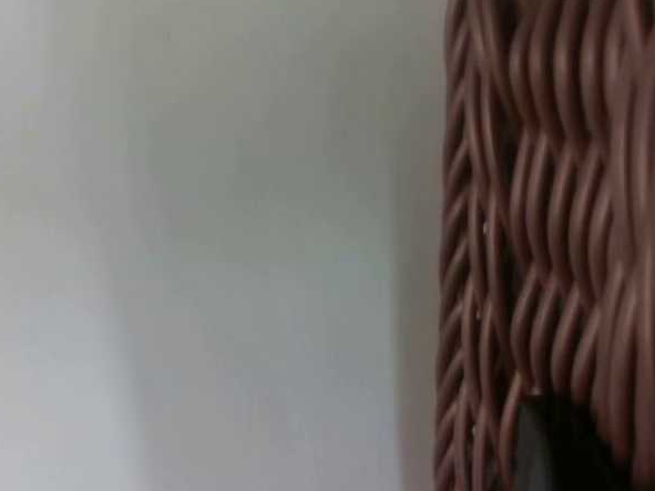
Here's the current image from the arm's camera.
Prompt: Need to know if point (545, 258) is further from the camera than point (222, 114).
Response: no

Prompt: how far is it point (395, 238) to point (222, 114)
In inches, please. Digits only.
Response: 2.6

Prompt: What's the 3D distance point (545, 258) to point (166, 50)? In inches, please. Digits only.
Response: 4.4

